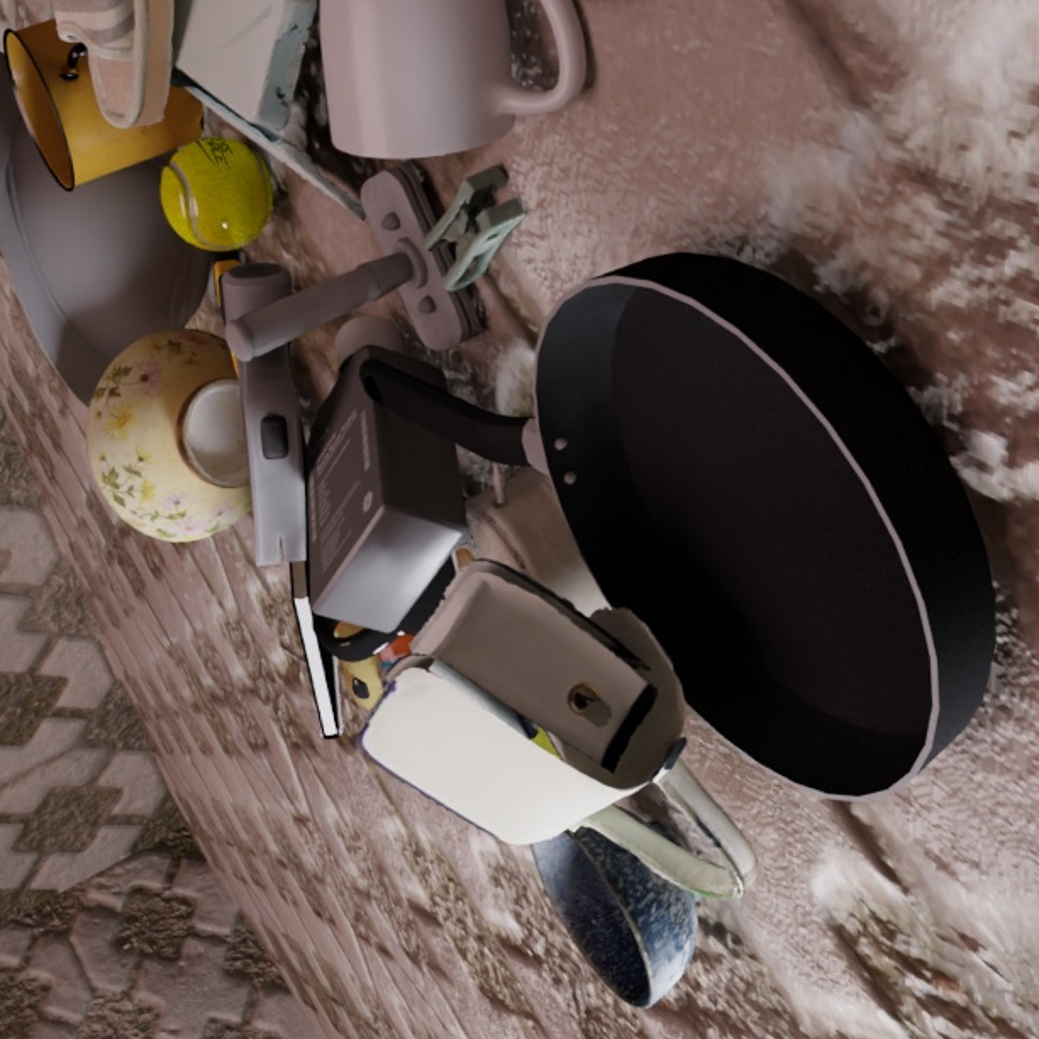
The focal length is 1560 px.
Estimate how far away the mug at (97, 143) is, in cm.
95.6
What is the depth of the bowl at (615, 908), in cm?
82.7
